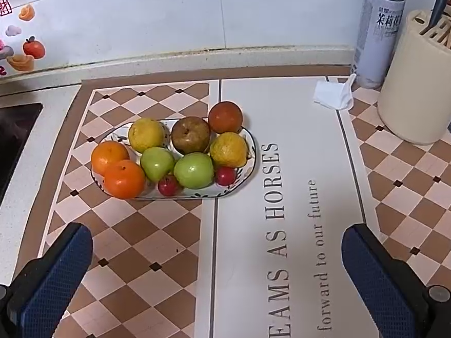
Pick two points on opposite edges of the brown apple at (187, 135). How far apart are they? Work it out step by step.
Real size ≈ 6.2 cm
Edges: (171, 138), (210, 132)
Size in the image = √((210 - 171)² + (138 - 132)²) = 39 px
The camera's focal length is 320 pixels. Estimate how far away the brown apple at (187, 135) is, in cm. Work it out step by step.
Distance = focal length · real size / size in the image = 320 · 6.2 / 39 = 50.9 cm
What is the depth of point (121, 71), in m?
0.692
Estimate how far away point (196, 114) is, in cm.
60.9
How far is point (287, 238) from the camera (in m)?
0.435
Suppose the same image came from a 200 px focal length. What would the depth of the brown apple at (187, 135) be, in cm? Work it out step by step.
Distance = focal length · real size / size in the image = 200 · 6.2 / 39 = 31.8 cm
